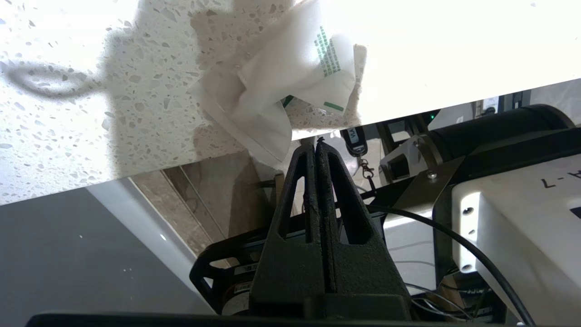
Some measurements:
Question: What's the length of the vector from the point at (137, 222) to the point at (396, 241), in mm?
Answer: Estimated: 505 mm.

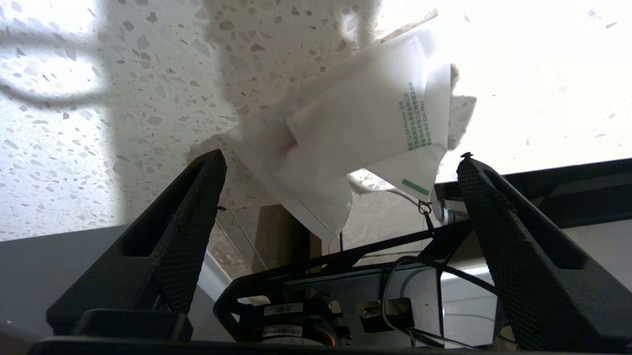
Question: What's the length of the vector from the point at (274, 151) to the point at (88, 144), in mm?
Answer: Estimated: 86 mm.

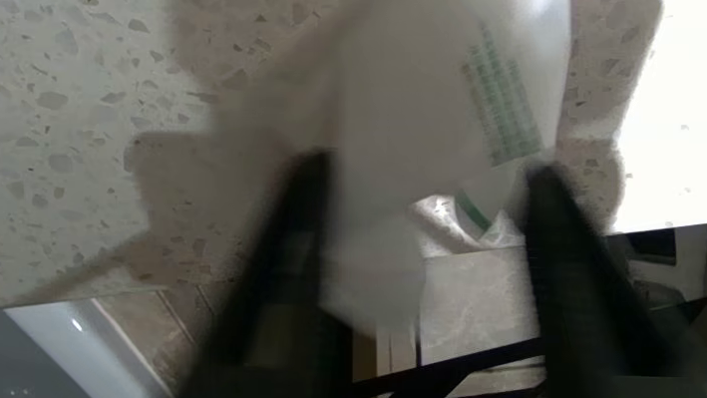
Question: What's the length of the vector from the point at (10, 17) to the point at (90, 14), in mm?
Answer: Estimated: 15 mm.

